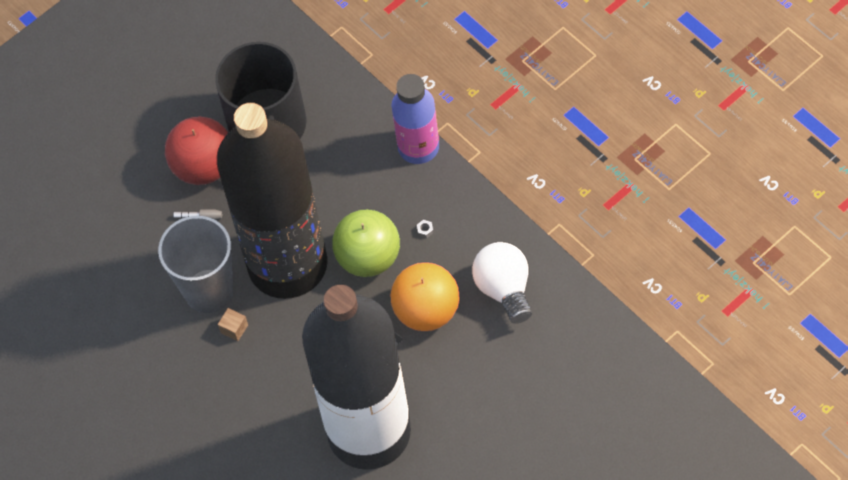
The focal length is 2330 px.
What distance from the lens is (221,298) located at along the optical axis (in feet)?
8.136

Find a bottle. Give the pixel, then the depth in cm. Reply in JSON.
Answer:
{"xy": [272, 204], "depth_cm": 232.0}

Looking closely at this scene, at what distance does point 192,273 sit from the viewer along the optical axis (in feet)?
8.255

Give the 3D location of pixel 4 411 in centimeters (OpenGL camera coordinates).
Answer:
(-44.5, -18.2, -246.5)

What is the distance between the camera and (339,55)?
264.4cm

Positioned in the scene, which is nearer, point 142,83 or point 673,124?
point 142,83

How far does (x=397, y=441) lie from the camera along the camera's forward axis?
237.9cm

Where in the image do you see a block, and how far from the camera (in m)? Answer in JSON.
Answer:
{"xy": [233, 324], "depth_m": 2.471}

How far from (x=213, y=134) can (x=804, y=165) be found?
1.207 m

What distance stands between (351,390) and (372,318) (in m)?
0.082

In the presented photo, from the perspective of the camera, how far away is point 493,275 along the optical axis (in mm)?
2443

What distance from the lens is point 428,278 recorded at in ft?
7.977

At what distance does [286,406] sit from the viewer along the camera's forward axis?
2.446m

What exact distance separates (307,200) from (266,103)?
0.918 feet

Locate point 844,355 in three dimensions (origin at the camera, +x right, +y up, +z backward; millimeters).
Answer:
(596, -164, -3296)

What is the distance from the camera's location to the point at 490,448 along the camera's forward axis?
2409 millimetres

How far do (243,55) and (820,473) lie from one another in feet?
3.699

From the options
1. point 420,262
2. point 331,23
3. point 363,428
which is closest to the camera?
point 363,428

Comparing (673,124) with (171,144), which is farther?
(673,124)
